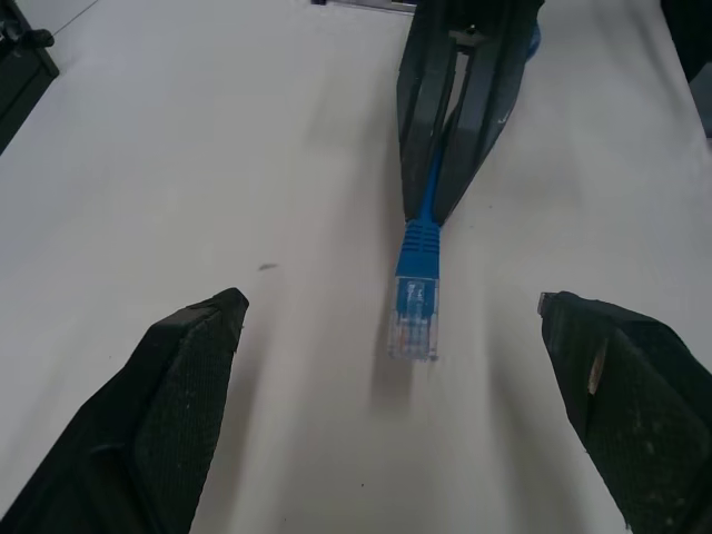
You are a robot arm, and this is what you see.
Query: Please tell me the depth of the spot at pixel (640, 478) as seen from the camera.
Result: 67 millimeters
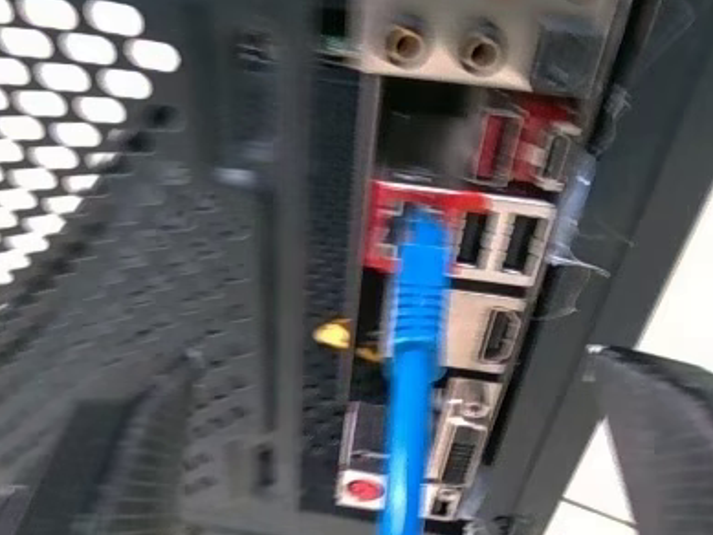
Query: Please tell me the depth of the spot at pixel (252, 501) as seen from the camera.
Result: 192 millimeters
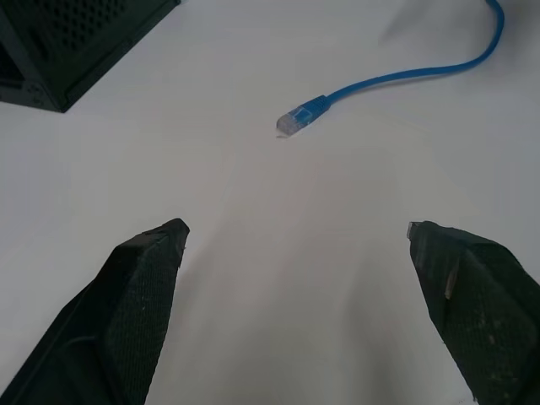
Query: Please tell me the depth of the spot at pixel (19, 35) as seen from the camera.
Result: 182 millimeters
